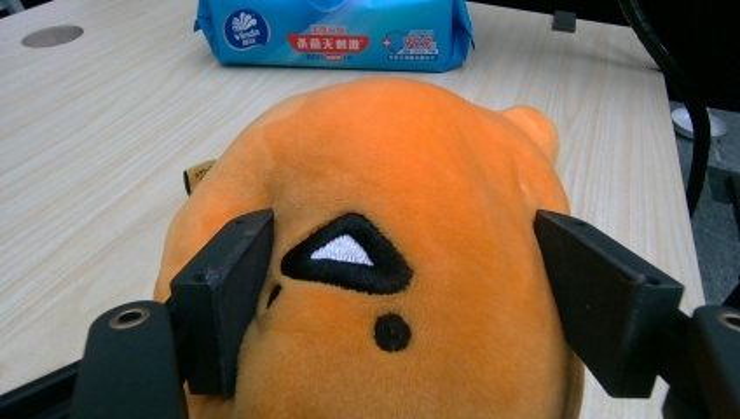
Using a depth slice that isolates whichever of the blue pack and the stitched black eye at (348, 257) is nearer, would the slice contain the stitched black eye?
yes
Which would a tape measure from the camera show a bigger reading for, the plush or the blue pack?
the blue pack
